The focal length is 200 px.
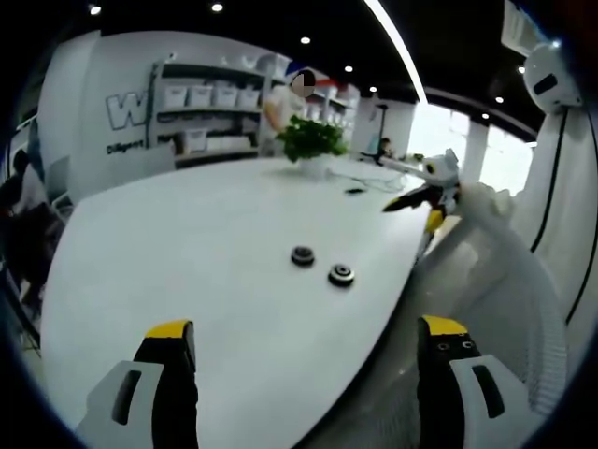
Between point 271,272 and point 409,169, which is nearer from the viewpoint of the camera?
point 271,272

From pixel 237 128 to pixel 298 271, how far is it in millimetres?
3027

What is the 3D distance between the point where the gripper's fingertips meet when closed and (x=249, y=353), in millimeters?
130

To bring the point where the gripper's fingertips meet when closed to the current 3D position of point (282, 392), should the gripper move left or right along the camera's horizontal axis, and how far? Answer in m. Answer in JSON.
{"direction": "left", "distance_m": 0.024}

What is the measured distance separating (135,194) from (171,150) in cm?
54.2

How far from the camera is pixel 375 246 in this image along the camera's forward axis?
43.7 cm

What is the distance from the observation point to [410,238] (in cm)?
49.7

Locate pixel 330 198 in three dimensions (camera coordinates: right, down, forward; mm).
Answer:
(98, -109, 702)

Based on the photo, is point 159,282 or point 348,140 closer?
point 159,282

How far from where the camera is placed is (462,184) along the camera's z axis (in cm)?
31.7

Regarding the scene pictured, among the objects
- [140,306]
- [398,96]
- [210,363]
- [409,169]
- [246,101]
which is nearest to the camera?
[210,363]

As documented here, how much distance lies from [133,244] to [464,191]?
727 millimetres

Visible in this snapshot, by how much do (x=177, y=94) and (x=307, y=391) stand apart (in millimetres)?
2381

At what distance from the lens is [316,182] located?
88.5 centimetres

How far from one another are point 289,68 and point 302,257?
385.9cm

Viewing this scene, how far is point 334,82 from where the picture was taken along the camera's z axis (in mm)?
3542

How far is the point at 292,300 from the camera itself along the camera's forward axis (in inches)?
10.83

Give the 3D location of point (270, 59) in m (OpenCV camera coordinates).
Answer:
(-0.451, -2.360, 1.991)

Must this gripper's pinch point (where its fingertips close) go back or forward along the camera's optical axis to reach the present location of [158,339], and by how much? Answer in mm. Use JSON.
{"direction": "back", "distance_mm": 49}

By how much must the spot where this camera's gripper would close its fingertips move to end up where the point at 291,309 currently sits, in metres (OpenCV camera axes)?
(-0.019, 0.053, 0.146)

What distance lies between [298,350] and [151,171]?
126.5 cm

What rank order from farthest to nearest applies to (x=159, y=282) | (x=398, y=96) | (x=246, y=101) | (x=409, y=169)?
(x=398, y=96), (x=409, y=169), (x=246, y=101), (x=159, y=282)

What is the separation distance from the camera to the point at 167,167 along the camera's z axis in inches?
38.76

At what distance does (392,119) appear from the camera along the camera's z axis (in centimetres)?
447.2

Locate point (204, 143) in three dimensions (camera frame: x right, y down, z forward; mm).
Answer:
(-1234, -1069, 2103)

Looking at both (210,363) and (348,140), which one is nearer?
(210,363)

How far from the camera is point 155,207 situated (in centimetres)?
49.8
